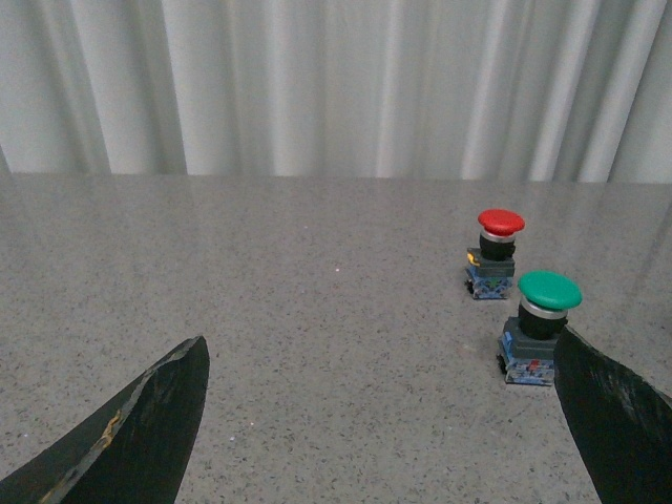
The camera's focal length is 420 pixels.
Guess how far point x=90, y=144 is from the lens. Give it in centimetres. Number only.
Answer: 69.1
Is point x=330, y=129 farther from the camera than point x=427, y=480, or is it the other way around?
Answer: point x=330, y=129
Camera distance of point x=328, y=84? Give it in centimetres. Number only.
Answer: 63.2
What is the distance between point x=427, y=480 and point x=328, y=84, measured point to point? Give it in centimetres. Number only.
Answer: 56.0
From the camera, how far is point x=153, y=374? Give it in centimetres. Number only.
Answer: 8.0
